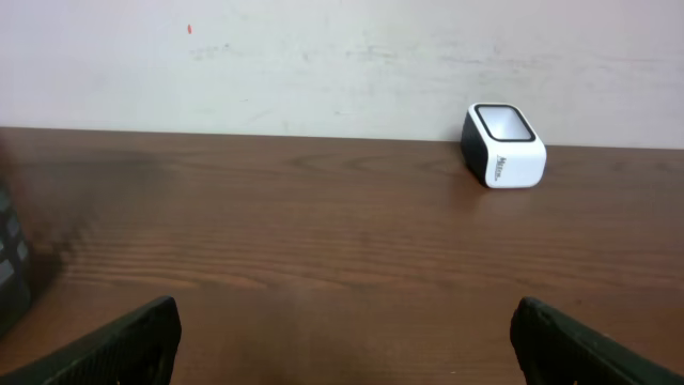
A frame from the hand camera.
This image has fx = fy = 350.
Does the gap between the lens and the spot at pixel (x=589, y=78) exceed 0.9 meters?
no
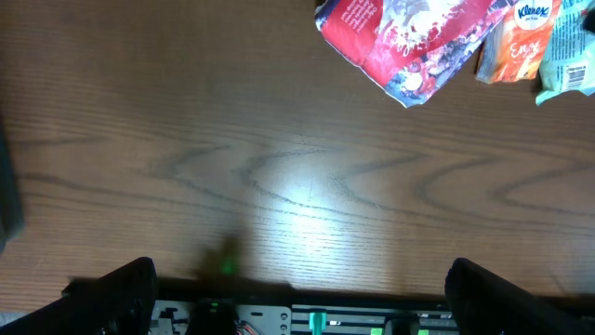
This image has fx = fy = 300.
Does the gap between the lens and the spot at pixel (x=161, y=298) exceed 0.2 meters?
yes
